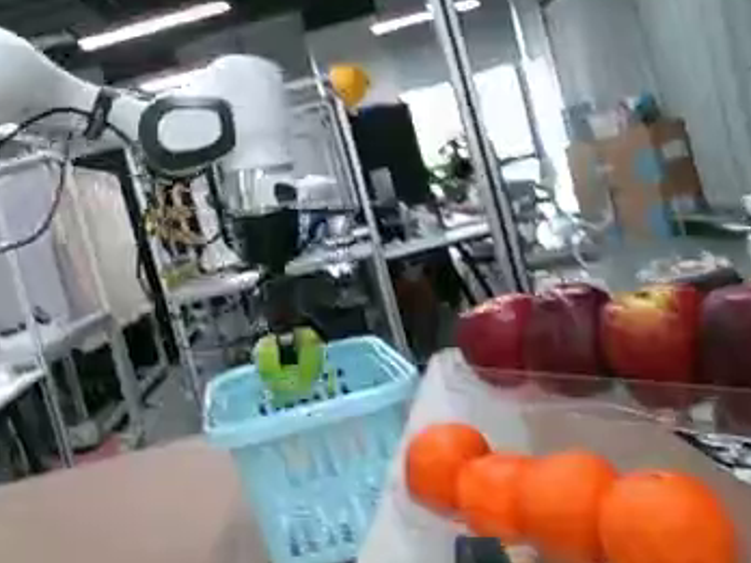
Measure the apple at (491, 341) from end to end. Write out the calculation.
Physical size ≈ 7.0 cm
Edges: (486, 381), (497, 297)
Size in pixels = √((497 - 486)² + (381 - 297)²) = 85 px
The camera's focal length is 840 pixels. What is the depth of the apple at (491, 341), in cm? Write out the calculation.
Distance from the camera = focal length · physical size / size in pixels = 840 · 7.0 / 85 = 69.2 cm
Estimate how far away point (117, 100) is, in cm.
88.7
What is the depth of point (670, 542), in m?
0.48
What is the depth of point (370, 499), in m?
0.86
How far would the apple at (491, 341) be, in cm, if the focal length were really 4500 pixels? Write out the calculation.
Distance from the camera = focal length · physical size / size in pixels = 4500 · 7.0 / 85 = 370.6 cm
